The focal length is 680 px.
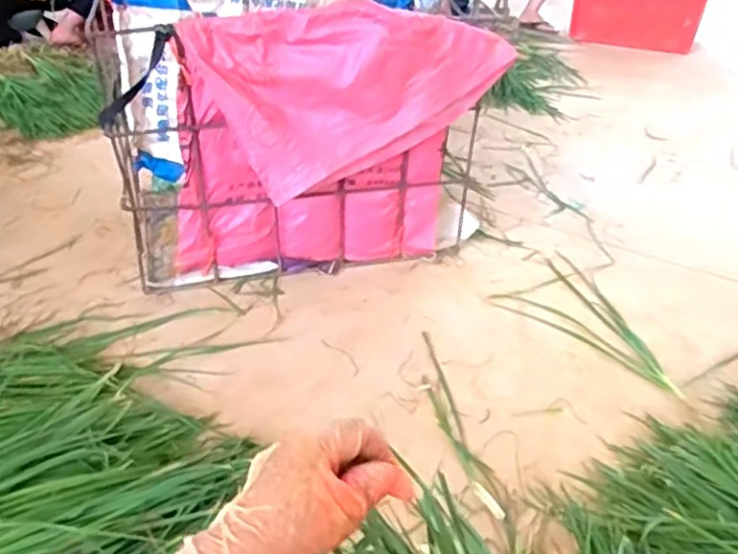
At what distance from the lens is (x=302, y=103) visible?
128.9 cm

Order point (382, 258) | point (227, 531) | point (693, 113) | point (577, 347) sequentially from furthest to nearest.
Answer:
point (693, 113) → point (382, 258) → point (577, 347) → point (227, 531)

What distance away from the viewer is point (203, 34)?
121.3cm

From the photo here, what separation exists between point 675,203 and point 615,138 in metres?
0.476

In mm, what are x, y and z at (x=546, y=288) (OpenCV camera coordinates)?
(410, 25, 1579)

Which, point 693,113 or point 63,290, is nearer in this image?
point 63,290

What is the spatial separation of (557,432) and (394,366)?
1.050ft

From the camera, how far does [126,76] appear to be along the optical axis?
5.362 ft

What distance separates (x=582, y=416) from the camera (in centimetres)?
125.8

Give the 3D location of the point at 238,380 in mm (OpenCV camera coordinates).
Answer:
(-250, 197, 1288)

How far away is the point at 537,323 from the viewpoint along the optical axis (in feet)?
4.802

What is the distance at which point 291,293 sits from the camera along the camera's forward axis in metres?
1.488

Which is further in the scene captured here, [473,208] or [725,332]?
[473,208]

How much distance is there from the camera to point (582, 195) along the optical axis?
1.984 meters

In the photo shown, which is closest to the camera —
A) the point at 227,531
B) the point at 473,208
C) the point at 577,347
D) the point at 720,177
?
the point at 227,531

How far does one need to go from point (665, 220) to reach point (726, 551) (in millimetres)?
1058

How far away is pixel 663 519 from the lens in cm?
105.0

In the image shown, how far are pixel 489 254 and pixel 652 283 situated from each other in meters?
0.381

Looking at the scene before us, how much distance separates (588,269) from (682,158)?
807mm

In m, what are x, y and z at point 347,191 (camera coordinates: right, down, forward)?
(-0.048, -0.191, 1.501)

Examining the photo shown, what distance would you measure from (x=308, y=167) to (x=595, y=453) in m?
0.749

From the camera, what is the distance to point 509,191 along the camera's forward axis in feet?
6.519

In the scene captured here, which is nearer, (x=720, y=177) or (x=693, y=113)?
(x=720, y=177)
